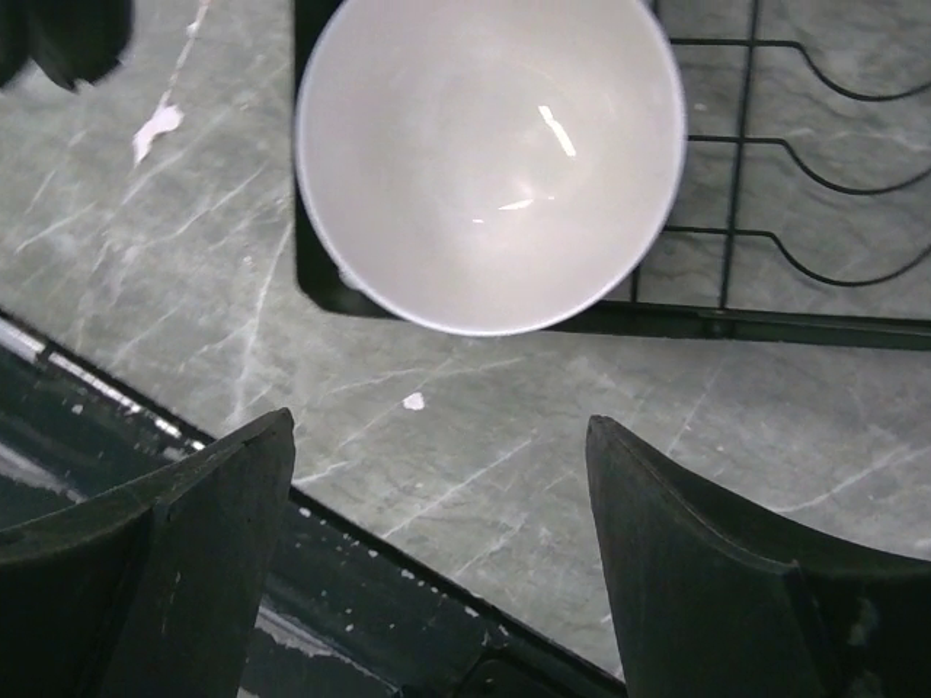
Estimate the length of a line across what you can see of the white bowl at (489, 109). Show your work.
Real size ≈ 11.8 cm
Edges: (297, 167), (681, 167)
Size in pixels = 681 − 297 = 384 px
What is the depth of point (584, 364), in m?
0.292
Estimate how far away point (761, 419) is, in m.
0.288
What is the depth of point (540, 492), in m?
0.307
